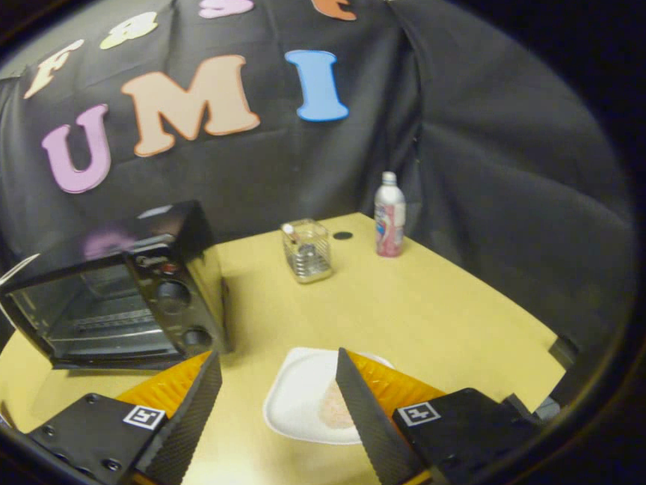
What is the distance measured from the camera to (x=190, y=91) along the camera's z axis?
1.549 feet

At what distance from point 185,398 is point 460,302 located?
0.390 m

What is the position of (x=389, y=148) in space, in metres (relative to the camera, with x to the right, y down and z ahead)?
(0.237, -0.364, 0.757)

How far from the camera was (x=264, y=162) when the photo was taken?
64.2cm

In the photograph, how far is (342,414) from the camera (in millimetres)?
182

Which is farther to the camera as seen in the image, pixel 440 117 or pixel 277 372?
pixel 440 117

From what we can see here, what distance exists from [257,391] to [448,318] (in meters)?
0.284

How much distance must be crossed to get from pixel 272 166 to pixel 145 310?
531 mm

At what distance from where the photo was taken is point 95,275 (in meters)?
0.329

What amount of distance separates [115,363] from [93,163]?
26.25 inches

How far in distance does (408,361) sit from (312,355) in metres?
0.121

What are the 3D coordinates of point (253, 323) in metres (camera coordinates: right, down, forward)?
(-0.103, 0.141, 0.340)

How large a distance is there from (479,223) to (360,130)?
0.494 metres

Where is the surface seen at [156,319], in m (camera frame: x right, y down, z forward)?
(-0.168, 0.089, 0.196)

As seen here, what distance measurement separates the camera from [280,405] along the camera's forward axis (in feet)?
0.663

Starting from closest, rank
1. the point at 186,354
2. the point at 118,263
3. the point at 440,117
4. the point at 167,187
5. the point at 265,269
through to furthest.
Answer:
the point at 118,263 → the point at 186,354 → the point at 265,269 → the point at 167,187 → the point at 440,117

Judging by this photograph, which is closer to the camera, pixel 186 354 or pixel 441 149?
pixel 186 354

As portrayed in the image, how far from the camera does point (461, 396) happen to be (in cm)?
6.7

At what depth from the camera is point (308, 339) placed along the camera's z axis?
308mm

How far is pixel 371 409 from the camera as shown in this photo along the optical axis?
0.074 metres

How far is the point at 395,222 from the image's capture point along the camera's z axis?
46.5 cm

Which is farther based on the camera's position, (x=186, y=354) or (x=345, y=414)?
(x=186, y=354)

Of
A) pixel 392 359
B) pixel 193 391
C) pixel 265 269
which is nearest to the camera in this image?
pixel 193 391
